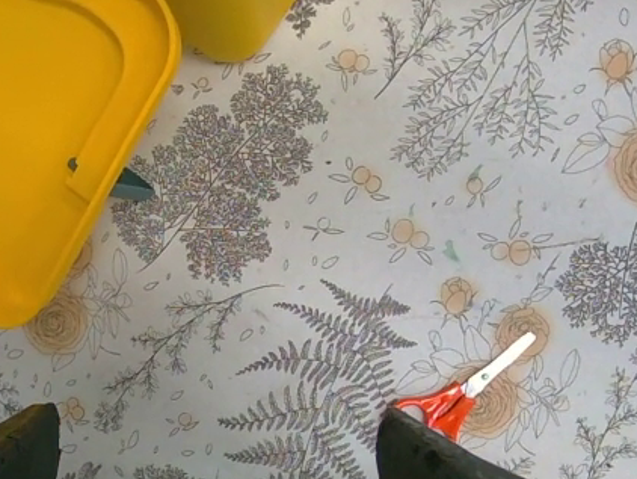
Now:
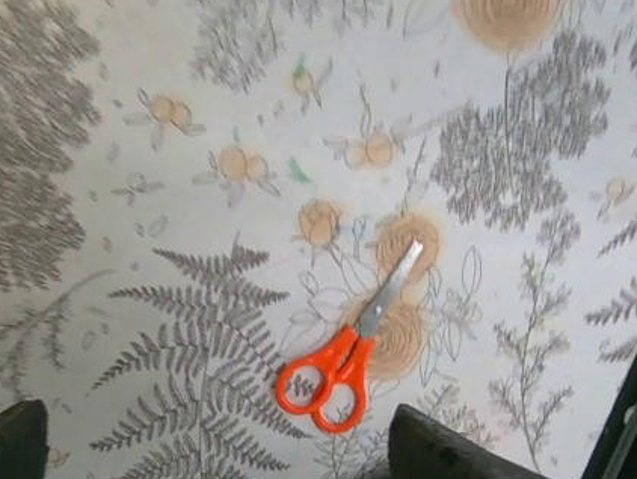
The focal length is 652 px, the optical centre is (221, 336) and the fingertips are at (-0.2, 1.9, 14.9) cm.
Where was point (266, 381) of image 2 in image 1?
[378, 409]
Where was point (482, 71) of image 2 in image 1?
[617, 215]
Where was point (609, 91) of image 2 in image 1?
out of view
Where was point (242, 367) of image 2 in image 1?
[361, 392]
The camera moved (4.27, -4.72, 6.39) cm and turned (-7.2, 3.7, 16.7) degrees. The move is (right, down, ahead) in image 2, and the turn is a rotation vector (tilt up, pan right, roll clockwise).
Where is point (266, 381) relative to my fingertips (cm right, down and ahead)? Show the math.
Same point in image 1: (378, 409)
Lens distortion: small
With the camera's turn undone = (378, 409) rotated by (7.2, -3.7, -16.7) degrees = (337, 286)
Parallax in y = 286 − 381 = -95 px
Pixels from centre = 286 − 336 = -50 px
Depth = (focal length × move down − pixels from centre × move ahead) / parallax = (652 × (-4.72) − (-50) × 6.39) / (-95) = (-3077.44 − (-319.5)) / (-95) = -2757.94 / (-95) = 29.0 cm
Right of the camera = (x − centre x) × depth / focal length = (266 − 221) × 29.0 / 652 = 2.0 cm
Down from the camera = (y − centre y) × depth / focal length = (381 − 336) × 29.0 / 652 = 2.0 cm
From the fingertips = (right, down, depth) − fingertips = (2.0, 2.0, 29.0) − (-0.2, 1.9, 14.9) = (2.2, 0.1, 14.1) cm
Between the fingers? no
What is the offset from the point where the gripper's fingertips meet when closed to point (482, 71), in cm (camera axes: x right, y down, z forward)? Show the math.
Same point in image 1: (617, 215)
Lens distortion: small
With the camera's turn undone = (617, 215) rotated by (7.2, -3.7, -16.7) degrees = (514, 29)
Parallax in y = 29 − 71 = -42 px
Pixels from centre = 29 − 336 = -307 px
Depth = (focal length × move down − pixels from centre × move ahead) / parallax = (652 × (-4.72) − (-307) × 6.39) / (-42) = (-3077.44 − (-1961.73)) / (-42) = -1115.71 / (-42) = 26.6 cm
Right of the camera = (x − centre x) × depth / focal length = (482 − 221) × 26.6 / 652 = 10.6 cm
Down from the camera = (y − centre y) × depth / focal length = (71 − 336) × 26.6 / 652 = -10.8 cm
From the fingertips = (right, down, depth) − fingertips = (10.6, -10.8, 26.6) − (-0.2, 1.9, 14.9) = (10.8, -12.7, 11.7) cm
Between the fingers? no
